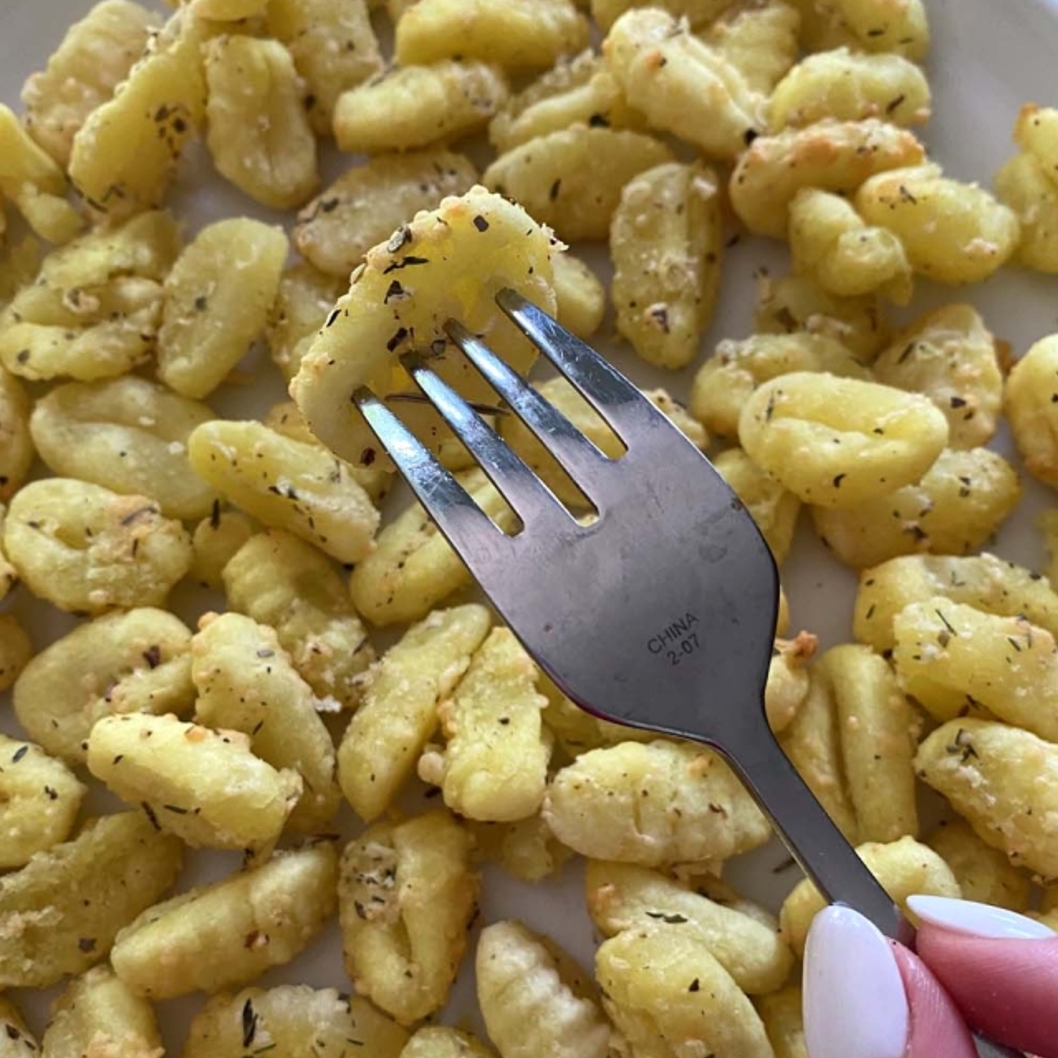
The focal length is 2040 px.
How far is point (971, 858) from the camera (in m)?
0.266
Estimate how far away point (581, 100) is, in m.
0.290
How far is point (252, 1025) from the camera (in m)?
0.260
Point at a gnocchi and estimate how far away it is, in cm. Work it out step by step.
Location: (229, 926)
Edge pixels: (118, 977), (333, 878)
Size in the image = √((333 - 118)² + (977 - 878)²) = 237 px
True size ≈ 3.0 cm
Distance = focal length · true size / size in the image = 2040 · 3.0 / 237 = 25.8 cm
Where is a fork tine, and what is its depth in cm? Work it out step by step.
Location: (535, 413)
Edge pixels: (447, 322), (600, 485)
Size in the image = √((600 - 447)² + (485 - 322)²) = 224 px
True size ≈ 2.6 cm
Distance = focal length · true size / size in the image = 2040 · 2.6 / 224 = 23.7 cm
